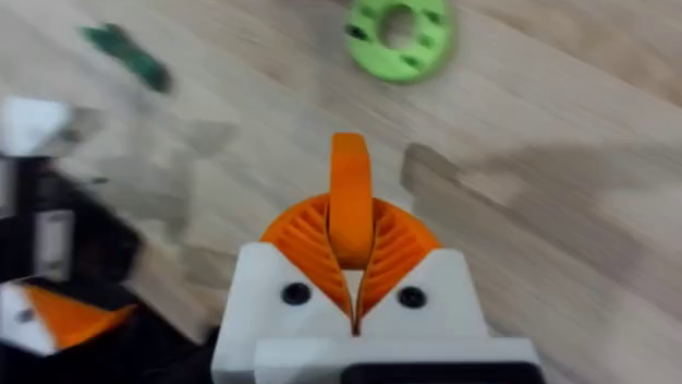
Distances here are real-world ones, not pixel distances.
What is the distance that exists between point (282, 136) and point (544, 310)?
288mm

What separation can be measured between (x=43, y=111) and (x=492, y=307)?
14.82 inches

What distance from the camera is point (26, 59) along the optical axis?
0.50 m

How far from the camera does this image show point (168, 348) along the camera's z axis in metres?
0.47

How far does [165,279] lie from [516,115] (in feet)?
1.38

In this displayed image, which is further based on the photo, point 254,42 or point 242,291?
point 254,42

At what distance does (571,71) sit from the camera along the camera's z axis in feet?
1.05

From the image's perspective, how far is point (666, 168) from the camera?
30.4 centimetres

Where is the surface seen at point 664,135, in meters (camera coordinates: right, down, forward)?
(0.250, -0.044, 0.304)

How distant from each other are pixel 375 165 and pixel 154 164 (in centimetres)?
26.2

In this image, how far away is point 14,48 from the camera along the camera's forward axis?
0.51m

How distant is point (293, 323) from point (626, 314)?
12.29 inches

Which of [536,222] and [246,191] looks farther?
[246,191]

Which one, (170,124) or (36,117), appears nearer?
(36,117)

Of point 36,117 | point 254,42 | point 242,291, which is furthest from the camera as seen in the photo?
point 254,42

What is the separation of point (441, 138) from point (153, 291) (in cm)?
38.2

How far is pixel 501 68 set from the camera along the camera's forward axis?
0.34 metres

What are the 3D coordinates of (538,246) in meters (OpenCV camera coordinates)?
(0.168, 0.046, 0.336)

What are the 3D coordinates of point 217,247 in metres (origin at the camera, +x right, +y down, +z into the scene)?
(-0.138, 0.061, 0.447)

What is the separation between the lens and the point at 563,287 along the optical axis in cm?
33.1

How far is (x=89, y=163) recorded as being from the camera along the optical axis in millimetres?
496

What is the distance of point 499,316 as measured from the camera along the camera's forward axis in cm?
34.9

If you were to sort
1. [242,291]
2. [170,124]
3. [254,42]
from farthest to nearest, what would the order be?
[170,124] > [254,42] > [242,291]
